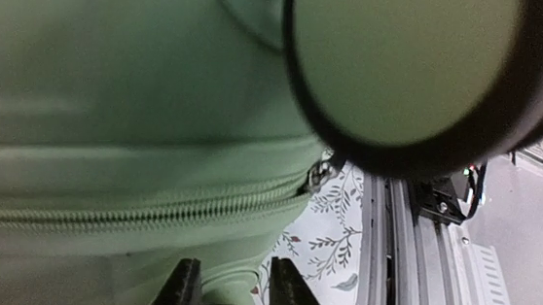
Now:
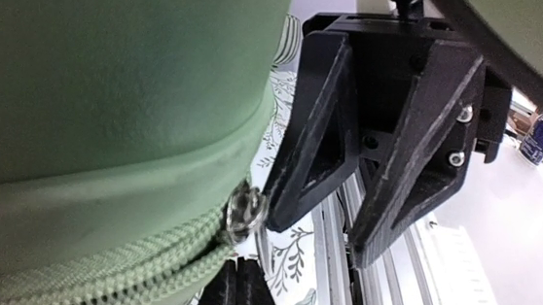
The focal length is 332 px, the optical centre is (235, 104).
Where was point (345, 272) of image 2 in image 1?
[384, 272]
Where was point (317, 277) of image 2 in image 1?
[360, 267]
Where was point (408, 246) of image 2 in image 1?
[440, 256]
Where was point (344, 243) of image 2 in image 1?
[386, 245]
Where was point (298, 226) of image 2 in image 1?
[349, 226]
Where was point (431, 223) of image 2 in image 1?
[463, 239]
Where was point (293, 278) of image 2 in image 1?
[341, 264]
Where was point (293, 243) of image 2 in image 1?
[344, 238]
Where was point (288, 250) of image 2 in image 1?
[339, 242]
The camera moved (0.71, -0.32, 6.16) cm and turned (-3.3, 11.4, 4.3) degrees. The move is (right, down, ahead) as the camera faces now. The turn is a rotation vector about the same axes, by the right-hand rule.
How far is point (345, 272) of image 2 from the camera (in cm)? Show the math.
In image 1: (384, 272)
Lens distortion: too large to triangulate
Estimated depth ≈ 20.6 cm
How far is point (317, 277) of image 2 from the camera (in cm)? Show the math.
In image 1: (360, 267)
Lens distortion: too large to triangulate
Estimated depth ≈ 19.5 cm
